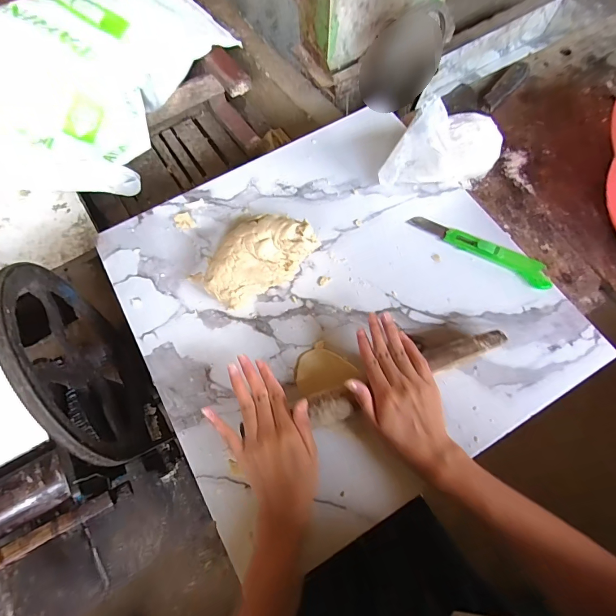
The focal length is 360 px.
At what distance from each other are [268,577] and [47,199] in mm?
846

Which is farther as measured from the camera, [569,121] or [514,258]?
[569,121]

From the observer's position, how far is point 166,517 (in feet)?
1.911

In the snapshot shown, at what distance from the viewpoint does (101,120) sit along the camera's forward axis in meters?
0.767

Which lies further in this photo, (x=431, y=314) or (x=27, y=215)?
(x=27, y=215)

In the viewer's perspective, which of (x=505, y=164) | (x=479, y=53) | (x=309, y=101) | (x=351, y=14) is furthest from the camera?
(x=479, y=53)

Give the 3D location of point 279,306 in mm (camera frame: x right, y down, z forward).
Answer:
(-37, -2, 464)

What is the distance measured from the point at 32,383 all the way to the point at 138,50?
0.742 meters

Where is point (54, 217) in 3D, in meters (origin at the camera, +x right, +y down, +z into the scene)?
(-0.542, -0.193, 0.765)

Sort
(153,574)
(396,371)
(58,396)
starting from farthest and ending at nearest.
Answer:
1. (153,574)
2. (58,396)
3. (396,371)

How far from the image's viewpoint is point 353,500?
382 millimetres

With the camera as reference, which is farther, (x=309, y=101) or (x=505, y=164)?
(x=309, y=101)

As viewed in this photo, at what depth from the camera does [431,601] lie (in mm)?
410

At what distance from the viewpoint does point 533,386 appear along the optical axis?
415 mm

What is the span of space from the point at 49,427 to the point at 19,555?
165 millimetres

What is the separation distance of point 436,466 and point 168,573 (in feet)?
3.536

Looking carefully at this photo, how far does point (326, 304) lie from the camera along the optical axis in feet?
1.515

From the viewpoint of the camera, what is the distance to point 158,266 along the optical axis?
0.488 metres

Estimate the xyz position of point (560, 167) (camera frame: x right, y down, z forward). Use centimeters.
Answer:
(37.8, -21.1, 53.6)

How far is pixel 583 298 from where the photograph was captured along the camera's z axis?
0.483 m

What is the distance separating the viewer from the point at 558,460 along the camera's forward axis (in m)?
1.052

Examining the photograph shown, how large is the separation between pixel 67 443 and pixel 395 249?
1.410 ft

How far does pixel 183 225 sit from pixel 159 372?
0.685ft
